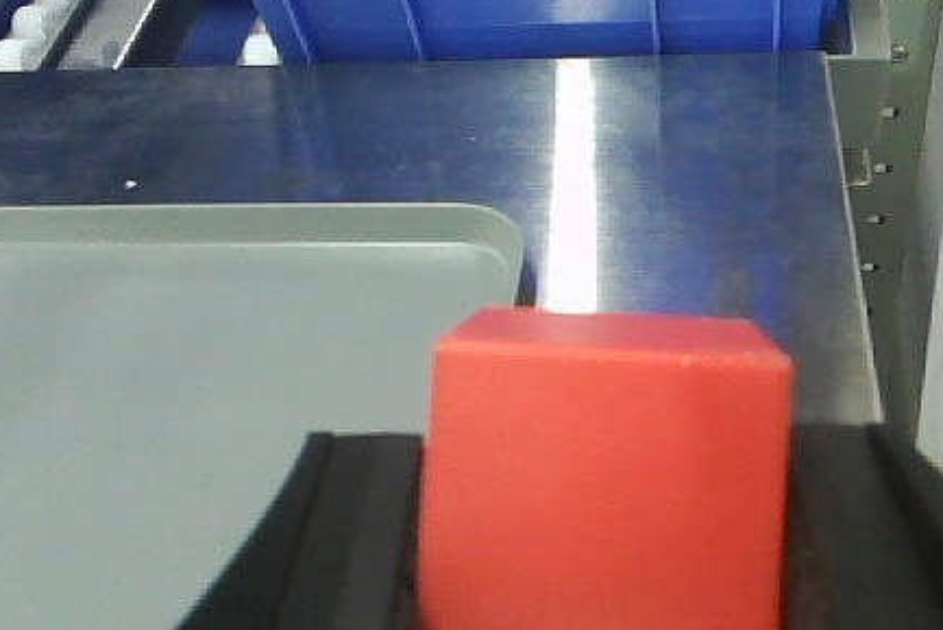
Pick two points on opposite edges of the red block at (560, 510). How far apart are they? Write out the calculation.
Actual span ≈ 3.4 cm
Edges: (420, 503), (783, 522)
Span in the image = √((783 - 420)² + (522 - 503)²) = 363 px
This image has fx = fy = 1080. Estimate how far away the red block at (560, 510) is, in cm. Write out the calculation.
Distance = focal length · actual span / span in the image = 1080 · 3.4 / 363 = 10.1 cm
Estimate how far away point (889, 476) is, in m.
0.105
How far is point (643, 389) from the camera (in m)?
0.097
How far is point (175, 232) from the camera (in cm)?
48.2
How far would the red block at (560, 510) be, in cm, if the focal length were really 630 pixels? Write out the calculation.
Distance = focal length · actual span / span in the image = 630 · 3.4 / 363 = 5.9 cm
